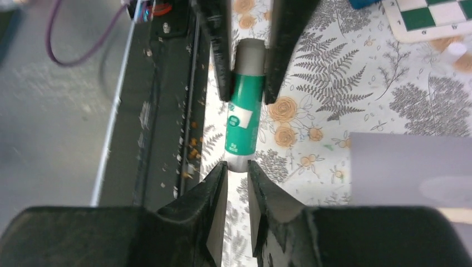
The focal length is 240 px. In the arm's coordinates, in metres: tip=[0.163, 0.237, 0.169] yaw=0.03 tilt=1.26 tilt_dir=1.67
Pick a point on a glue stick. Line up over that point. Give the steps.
Glue stick: pixel (245, 104)
Spot straight below the gripper: (237, 165)
Gap right in the picture ≈ 0.011 m
Gap up in the picture ≈ 0.027 m
Picture right, in the arm's axes = (cos(yaw), sin(yaw)) = (cos(0.03), sin(0.03)) = (1.000, 0.030)
Picture up, in the arm's axes = (-sin(yaw), cos(yaw)) = (-0.030, 1.000)
Move = gap right × picture right + gap up × picture up = 0.011 × (1.000, 0.030) + 0.027 × (-0.030, 1.000) = (0.010, 0.027) m
Goal = tip + move = (0.163, 0.237) + (0.010, 0.027) = (0.173, 0.264) m
Distance to move = √(0.010² + 0.027²) = 0.029 m
Lined up before the move (within 0.02 m)? 0.029 ≥ 0.02, so no
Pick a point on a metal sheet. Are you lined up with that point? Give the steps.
Metal sheet: pixel (56, 99)
Spot straight below the gripper: (237, 165)
Gap right in the picture ≈ -0.369 m
Gap up in the picture ≈ 0.183 m
Picture right, in the arm's axes = (cos(yaw), sin(yaw)) = (cos(0.03), sin(0.03)) = (1.000, 0.030)
Picture up, in the arm's axes = (-sin(yaw), cos(yaw)) = (-0.030, 1.000)
Move = gap right × picture right + gap up × picture up = -0.369 × (1.000, 0.030) + 0.183 × (-0.030, 1.000) = (-0.374, 0.172) m
Goal = tip + move = (0.163, 0.237) + (-0.374, 0.172) = (-0.211, 0.409) m
Distance to move = √((-0.374)² + 0.172²) = 0.412 m
Lined up (within 0.02 m)? 0.412 ≥ 0.02, so no
